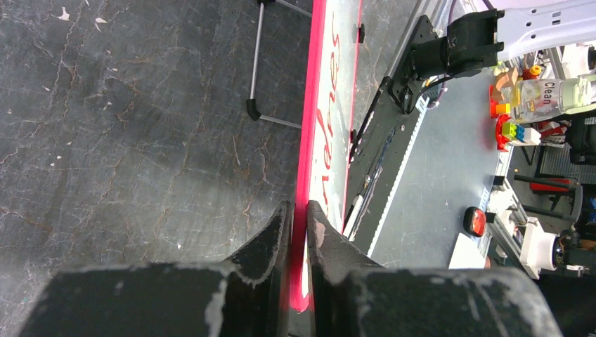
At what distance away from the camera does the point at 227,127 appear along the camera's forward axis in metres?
0.343

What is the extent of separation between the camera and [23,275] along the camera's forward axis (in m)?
0.239

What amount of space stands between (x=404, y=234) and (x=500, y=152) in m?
0.493

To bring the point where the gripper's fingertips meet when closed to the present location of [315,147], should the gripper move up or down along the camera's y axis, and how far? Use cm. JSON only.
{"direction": "up", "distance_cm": 2.9}

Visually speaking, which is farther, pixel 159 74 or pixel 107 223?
pixel 159 74

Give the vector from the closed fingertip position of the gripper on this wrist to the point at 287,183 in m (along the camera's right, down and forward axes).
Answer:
(-0.018, 0.000, 0.246)

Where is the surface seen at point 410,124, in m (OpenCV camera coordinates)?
(0.201, -0.084, 0.567)

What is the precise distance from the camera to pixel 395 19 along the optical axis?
53.7 centimetres

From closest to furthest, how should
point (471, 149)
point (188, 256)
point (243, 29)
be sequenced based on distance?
point (188, 256) → point (243, 29) → point (471, 149)

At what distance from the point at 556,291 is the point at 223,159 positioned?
112.5 centimetres

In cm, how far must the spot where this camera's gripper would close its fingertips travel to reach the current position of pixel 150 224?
20.9

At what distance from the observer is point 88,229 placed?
0.866ft

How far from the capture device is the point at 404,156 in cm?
55.9

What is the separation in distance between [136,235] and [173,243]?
36mm

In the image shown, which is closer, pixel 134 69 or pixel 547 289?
pixel 134 69

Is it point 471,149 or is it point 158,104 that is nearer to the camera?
point 158,104

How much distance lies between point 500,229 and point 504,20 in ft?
1.918

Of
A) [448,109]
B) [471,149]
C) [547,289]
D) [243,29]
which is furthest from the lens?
[547,289]

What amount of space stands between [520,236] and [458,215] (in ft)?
1.278

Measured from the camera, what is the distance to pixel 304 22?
1.342 ft

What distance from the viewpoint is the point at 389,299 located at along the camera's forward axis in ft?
0.107

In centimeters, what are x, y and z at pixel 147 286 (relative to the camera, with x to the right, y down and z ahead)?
(-1.8, 1.4, 3.5)

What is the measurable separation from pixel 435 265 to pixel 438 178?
0.598ft

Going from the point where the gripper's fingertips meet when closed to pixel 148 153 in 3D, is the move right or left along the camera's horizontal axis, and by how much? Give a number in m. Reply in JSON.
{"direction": "left", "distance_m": 0.147}

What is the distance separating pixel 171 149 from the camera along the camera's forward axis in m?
0.305

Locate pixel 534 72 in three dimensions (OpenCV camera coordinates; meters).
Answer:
(0.657, -0.275, 0.853)

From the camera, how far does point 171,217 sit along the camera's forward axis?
30.7 centimetres
